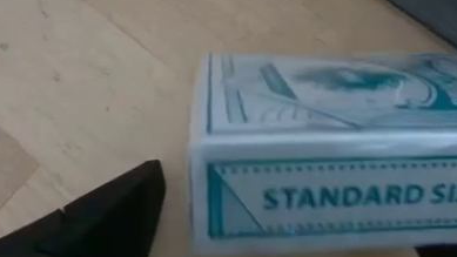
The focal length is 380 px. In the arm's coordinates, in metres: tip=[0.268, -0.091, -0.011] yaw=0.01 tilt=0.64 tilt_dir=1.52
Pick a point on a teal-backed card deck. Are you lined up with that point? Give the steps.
Teal-backed card deck: pixel (368, 150)
Going straight down, the gripper lands at: (277, 175)
Gap right in the image ≈ 0.005 m
Gap up in the image ≈ -0.004 m
Image right, in the arm's axes = (cos(yaw), sin(yaw)) = (cos(0.01), sin(0.01)) = (1.000, 0.010)
Image up, in the arm's axes = (-sin(yaw), cos(yaw)) = (-0.010, 1.000)
Move = gap right · image right + gap up · image up = 0.005 · (1.000, 0.010) + (-0.004) · (-0.010, 1.000) = (0.005, -0.004) m
Target = tip + move = (0.268, -0.091) + (0.005, -0.004) = (0.273, -0.095) m
Distance to move = √(0.005² + (-0.004)²) = 0.006 m
Lined up (within 0.02 m)? 0.006 < 0.02, so yes
